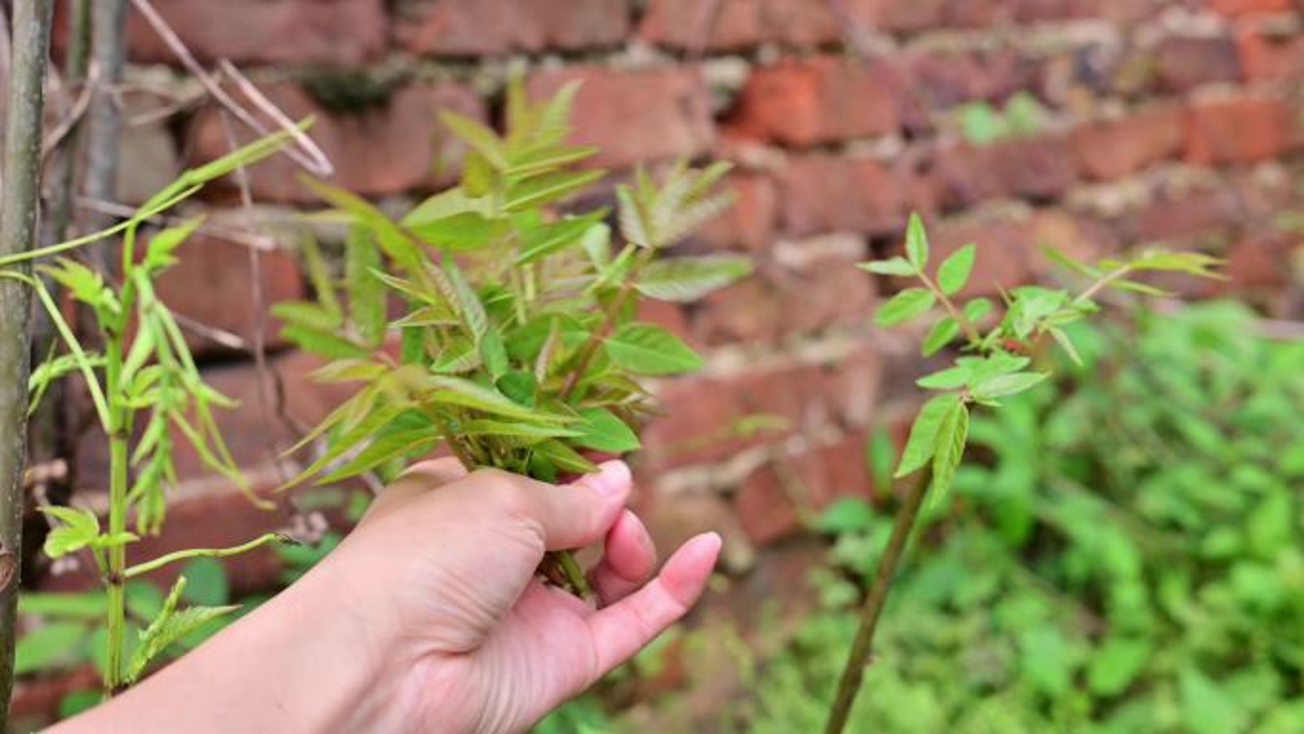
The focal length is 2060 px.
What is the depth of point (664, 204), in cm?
100.2
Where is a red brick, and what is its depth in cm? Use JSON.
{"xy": [359, 143], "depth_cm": 157.0}
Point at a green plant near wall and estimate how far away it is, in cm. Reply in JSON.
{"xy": [508, 309], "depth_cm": 100.6}
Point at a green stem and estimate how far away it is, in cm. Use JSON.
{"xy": [115, 511], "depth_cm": 92.9}
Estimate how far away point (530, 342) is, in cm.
99.1
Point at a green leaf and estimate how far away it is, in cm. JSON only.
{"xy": [365, 286], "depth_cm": 99.0}
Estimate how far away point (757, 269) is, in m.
1.971
